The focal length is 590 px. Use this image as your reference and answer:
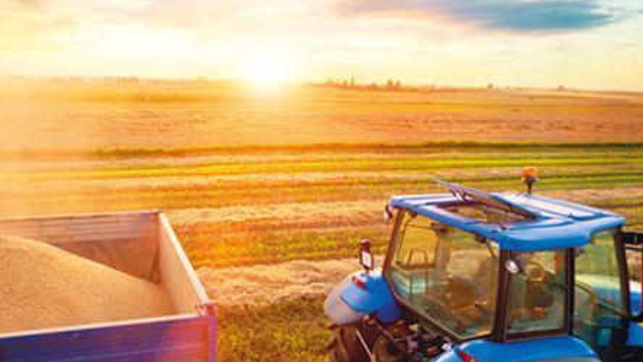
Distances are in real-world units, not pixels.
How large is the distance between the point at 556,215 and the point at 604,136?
131 feet

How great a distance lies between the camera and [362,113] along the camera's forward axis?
5454 centimetres

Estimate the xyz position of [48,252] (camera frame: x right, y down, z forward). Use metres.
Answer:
(-2.42, 0.63, 4.91)

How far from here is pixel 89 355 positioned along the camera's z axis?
3341 millimetres

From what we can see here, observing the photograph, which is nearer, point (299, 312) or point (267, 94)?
point (299, 312)

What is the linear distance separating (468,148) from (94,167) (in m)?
18.6

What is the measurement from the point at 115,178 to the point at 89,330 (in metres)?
14.5

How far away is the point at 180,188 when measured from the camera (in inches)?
612

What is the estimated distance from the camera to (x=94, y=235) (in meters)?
6.04

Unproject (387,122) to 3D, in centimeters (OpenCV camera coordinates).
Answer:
(492, -451, 4713)

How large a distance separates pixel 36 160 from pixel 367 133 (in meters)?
20.4

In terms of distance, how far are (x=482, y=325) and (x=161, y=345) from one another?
231 centimetres

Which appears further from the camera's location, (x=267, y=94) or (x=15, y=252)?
(x=267, y=94)

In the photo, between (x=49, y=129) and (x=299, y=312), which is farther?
(x=49, y=129)

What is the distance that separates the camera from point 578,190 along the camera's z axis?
18955 mm

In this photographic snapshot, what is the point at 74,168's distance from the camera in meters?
18.6

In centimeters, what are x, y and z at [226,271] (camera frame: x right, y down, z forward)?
(-153, 146, 929)

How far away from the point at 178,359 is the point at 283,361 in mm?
3014

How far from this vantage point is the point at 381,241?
39.0ft

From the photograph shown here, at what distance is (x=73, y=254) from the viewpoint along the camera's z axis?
569 cm

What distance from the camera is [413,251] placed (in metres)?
5.20

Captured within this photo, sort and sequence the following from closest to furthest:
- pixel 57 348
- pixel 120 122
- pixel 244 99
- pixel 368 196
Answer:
pixel 57 348, pixel 368 196, pixel 120 122, pixel 244 99

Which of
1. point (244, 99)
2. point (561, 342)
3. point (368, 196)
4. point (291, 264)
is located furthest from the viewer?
point (244, 99)
